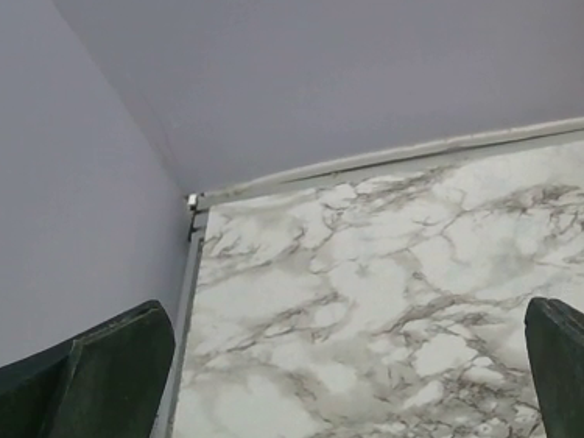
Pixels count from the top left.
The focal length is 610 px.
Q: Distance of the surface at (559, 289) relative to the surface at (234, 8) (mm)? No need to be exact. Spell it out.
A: Four hundred thirty-one millimetres.
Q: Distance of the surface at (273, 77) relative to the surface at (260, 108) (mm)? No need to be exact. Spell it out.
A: Forty-seven millimetres.
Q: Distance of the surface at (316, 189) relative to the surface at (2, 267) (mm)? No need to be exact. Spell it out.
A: Three hundred sixty-four millimetres.
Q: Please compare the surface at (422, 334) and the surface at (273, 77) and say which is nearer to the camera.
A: The surface at (422, 334).
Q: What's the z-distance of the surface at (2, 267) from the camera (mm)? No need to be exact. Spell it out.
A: Five hundred three millimetres.
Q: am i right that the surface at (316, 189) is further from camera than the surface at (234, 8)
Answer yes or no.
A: Yes.
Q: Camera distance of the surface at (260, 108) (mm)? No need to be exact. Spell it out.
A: Seven hundred thirty-two millimetres.
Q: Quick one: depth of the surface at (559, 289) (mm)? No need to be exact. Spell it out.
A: Five hundred sixty millimetres.
